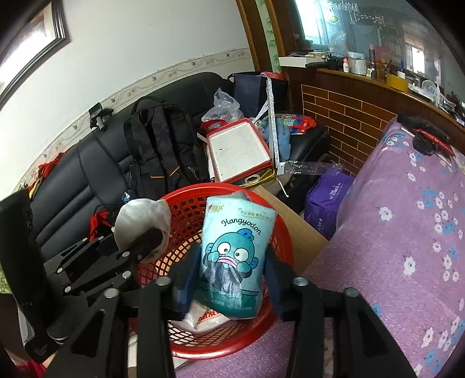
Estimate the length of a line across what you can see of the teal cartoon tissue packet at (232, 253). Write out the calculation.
Actual size ≈ 3.8 cm
Endpoints: (202, 249), (264, 259)
Size in the image = √((264 − 202)² + (259 − 249)²) = 63 px
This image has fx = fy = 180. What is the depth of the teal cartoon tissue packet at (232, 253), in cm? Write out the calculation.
Distance from the camera = focal length × actual size / size in the image = 180 × 3.8 / 63 = 10.9 cm
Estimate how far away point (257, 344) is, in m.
0.126
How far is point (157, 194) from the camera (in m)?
0.705
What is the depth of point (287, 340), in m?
0.120
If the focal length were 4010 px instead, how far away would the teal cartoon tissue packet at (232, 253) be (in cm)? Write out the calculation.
Distance from the camera = focal length × actual size / size in the image = 4010 × 3.8 / 63 = 241.9 cm
